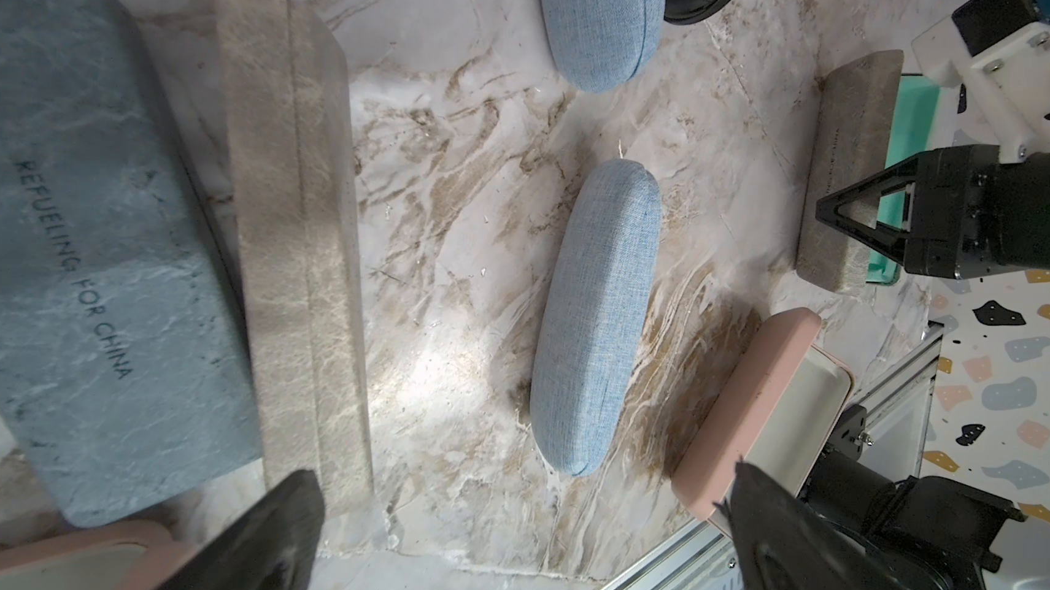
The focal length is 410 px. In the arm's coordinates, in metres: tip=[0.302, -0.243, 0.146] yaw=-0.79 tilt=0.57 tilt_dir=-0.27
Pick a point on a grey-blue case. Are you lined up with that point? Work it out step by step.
Grey-blue case: pixel (71, 221)
Where the gripper would land: (397, 312)
Offset right in the image: about -0.099 m
Offset up in the image: about 0.053 m
Image right, in the arm's axes = (cos(yaw), sin(yaw)) = (cos(-0.79), sin(-0.79)) = (0.704, -0.710)
Image up, in the arm's axes = (-sin(yaw), cos(yaw)) = (0.710, 0.704)
Move = offset right * image right + offset up * image up = -0.099 * (0.704, -0.710) + 0.053 * (0.710, 0.704) = (-0.032, 0.108) m
Target = tip + move = (0.302, -0.243) + (-0.032, 0.108) = (0.270, -0.135) m
Distance to move = sqrt((-0.032)^2 + 0.108^2) = 0.113 m
Lined up (within 0.02 m)? 0.113 >= 0.02, so no
